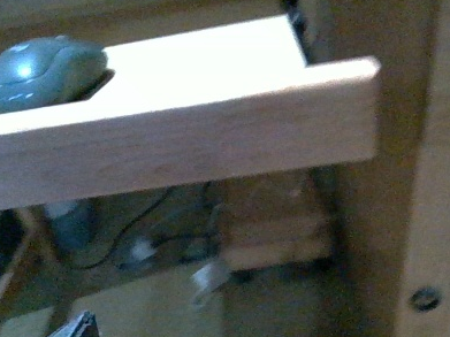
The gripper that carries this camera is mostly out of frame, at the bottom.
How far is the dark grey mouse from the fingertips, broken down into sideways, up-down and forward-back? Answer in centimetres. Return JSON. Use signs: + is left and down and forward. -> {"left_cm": 12.6, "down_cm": -1.5, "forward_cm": 20.0}
